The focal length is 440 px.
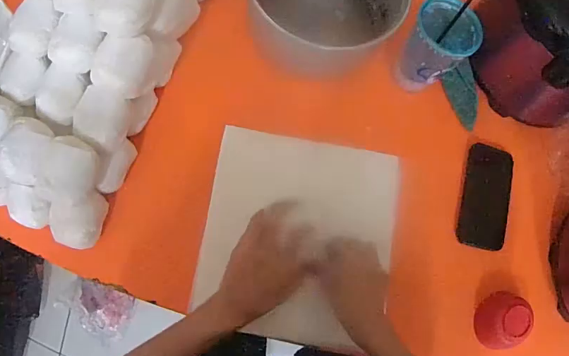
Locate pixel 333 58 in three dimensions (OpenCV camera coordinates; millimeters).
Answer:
(73, -183, 646)

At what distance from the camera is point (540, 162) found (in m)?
0.631

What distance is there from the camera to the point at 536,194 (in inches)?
24.21

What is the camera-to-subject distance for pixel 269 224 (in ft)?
1.636

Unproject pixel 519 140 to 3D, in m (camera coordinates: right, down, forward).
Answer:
(0.386, -0.054, 0.640)

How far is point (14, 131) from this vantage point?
441 mm

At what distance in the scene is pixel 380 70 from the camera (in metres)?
0.646

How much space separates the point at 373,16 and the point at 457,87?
0.582ft

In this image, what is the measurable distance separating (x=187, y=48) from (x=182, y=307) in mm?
364

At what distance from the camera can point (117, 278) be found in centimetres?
52.8

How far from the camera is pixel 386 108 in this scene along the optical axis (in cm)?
63.1

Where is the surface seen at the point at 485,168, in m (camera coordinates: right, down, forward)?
(0.313, -0.010, 0.628)

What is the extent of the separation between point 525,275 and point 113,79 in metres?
0.635

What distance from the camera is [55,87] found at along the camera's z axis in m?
0.490

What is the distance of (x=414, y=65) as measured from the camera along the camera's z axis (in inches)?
25.78
